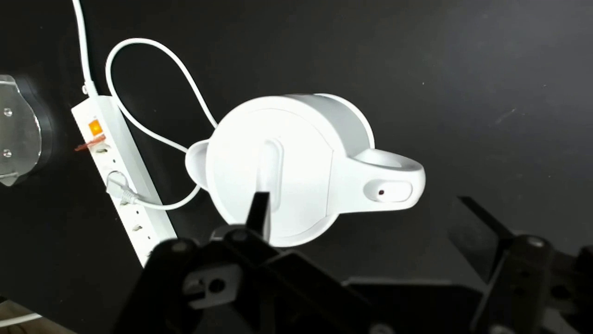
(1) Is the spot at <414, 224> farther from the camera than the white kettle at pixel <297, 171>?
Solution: yes
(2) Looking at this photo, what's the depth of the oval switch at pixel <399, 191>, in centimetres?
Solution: approximately 25.5 centimetres
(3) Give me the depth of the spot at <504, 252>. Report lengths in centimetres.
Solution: approximately 10.5 centimetres
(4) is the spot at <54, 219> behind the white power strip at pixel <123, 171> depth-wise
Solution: yes
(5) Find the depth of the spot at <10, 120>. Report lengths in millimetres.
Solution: approximately 550 millimetres
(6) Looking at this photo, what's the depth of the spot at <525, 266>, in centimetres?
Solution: approximately 9.5 centimetres
